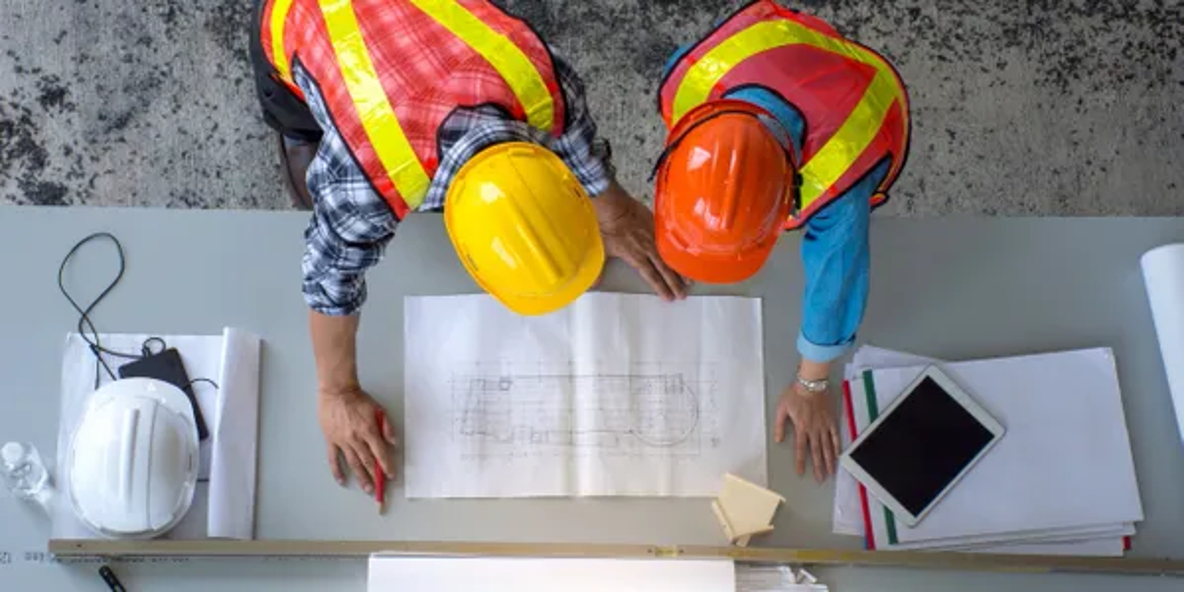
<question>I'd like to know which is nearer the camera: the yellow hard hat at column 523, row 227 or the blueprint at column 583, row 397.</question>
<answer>yellow hard hat</answer>
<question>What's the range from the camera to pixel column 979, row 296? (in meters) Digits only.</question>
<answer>2.78</answer>
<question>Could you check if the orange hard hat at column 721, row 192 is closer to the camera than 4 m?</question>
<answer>Yes</answer>
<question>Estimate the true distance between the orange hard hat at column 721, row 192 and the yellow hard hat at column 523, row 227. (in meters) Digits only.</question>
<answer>0.29</answer>
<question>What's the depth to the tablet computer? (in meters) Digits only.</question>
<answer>2.68</answer>
